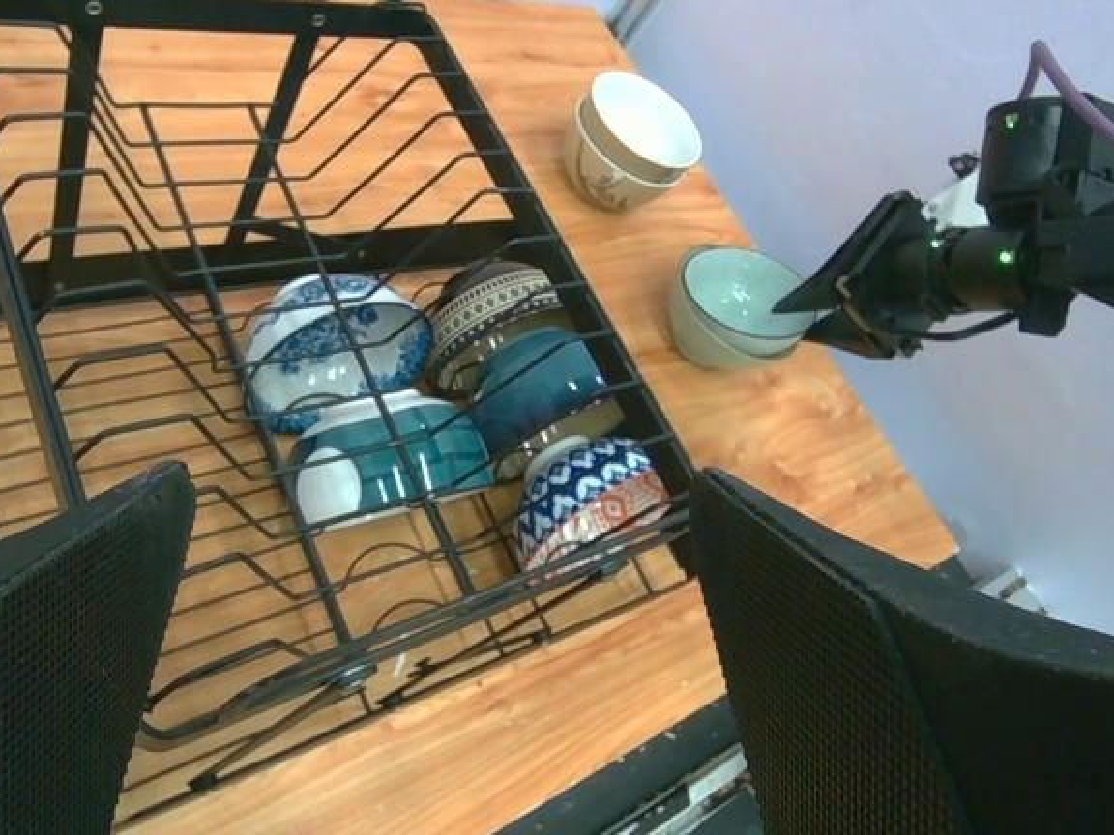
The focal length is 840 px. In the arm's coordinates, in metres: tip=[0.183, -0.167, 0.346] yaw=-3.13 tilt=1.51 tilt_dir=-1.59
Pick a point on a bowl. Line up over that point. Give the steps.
Bowl: pixel (302, 350)
Going straight down, the gripper lands at: (157, 792)
Gap right in the picture ≈ 0.023 m
Gap up in the picture ≈ 0.219 m
Picture right, in the arm's axes = (cos(yaw), sin(yaw)) = (cos(-3.13), sin(-3.13)) = (-1.000, -0.012)
Picture up, in the arm's axes = (-sin(yaw), cos(yaw)) = (0.012, -1.000)
Move = gap right × picture right + gap up × picture up = 0.023 × (-1.000, -0.012) + 0.219 × (0.012, -1.000) = (-0.020, -0.219) m
Goal = tip + move = (0.183, -0.167) + (-0.020, -0.219) = (0.163, -0.386) m
Length of the move = √((-0.020)² + (-0.219)²) = 0.220 m
Already lined up (within 0.02 m)? 0.220 ≥ 0.02, so no
